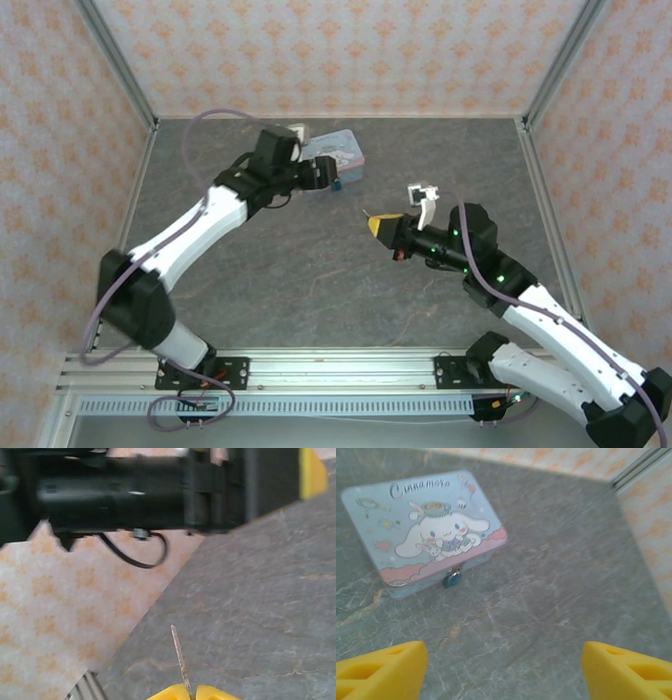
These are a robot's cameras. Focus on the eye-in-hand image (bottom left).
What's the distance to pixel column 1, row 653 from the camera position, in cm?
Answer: 68.6 centimetres.
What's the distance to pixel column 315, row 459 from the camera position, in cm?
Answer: 18.3 centimetres.
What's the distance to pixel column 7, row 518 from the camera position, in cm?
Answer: 21.3 centimetres.
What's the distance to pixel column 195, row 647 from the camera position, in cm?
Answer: 55.0 centimetres.
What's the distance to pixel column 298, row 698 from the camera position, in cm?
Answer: 35.4 centimetres.
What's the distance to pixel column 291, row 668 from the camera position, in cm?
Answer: 38.6 centimetres.
